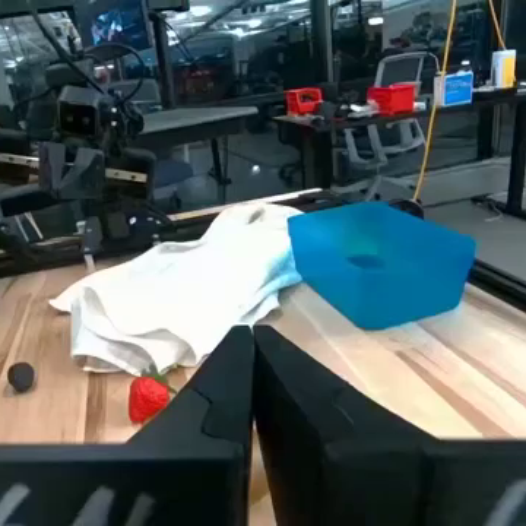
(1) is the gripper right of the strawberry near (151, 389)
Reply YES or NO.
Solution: YES.
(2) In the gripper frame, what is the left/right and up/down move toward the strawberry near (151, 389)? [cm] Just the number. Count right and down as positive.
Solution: [-5.7, 16.6]
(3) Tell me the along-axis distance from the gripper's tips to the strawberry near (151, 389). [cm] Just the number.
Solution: 21.4
